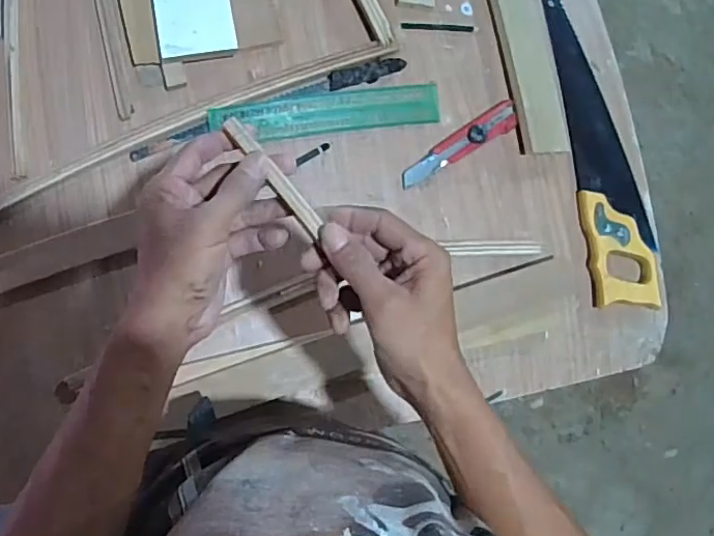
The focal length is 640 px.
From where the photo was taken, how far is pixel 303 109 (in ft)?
2.233

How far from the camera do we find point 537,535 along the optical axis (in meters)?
0.378

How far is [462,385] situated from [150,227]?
0.221 meters

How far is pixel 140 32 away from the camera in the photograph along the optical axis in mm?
645

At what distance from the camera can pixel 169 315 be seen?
1.236 ft

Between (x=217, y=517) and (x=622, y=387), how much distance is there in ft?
4.997

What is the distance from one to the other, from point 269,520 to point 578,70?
680 millimetres

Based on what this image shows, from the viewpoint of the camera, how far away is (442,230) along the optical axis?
2.339 ft

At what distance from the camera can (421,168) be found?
70.8 cm

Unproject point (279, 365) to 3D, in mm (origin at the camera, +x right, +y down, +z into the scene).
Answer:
(-78, 99, 638)

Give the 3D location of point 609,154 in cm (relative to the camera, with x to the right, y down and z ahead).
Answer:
(31.6, -15.1, 75.3)

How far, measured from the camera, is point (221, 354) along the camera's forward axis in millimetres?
651

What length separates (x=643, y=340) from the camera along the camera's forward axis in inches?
29.87

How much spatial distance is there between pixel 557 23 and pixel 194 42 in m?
0.451

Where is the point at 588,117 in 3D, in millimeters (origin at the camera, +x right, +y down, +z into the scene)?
(290, -196, 751)

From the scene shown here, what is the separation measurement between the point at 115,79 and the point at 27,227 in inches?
7.48

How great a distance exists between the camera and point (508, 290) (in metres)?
0.708
